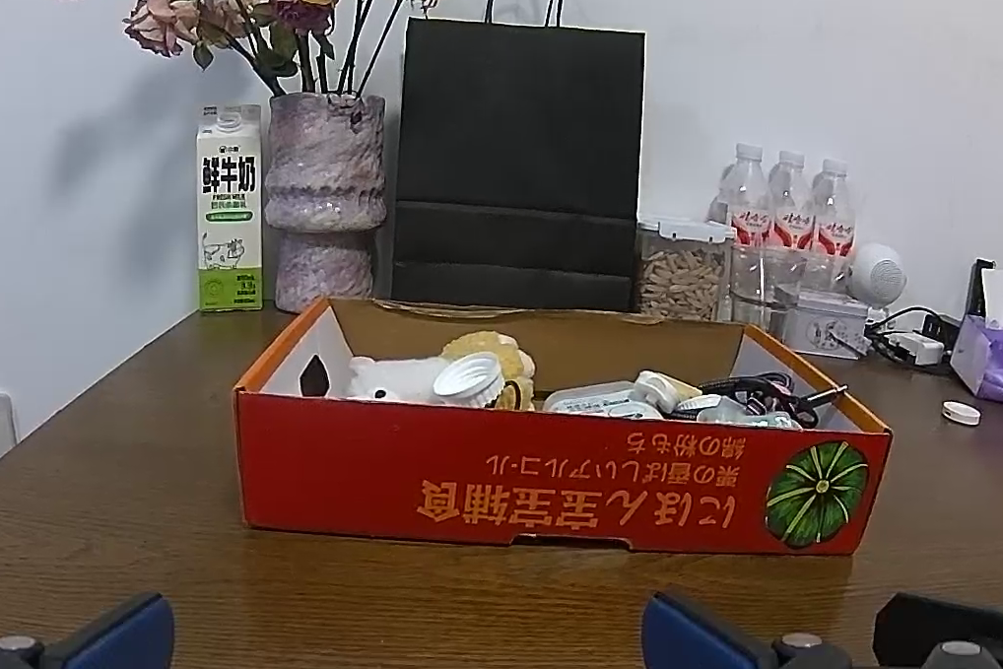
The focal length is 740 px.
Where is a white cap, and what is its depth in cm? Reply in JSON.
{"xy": [472, 381], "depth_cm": 41.3}
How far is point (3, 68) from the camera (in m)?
0.818
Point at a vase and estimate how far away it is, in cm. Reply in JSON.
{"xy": [324, 199], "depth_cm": 73.9}
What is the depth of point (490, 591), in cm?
31.7
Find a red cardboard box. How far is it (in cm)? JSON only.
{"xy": [384, 470], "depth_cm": 33.5}
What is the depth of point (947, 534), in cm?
35.7
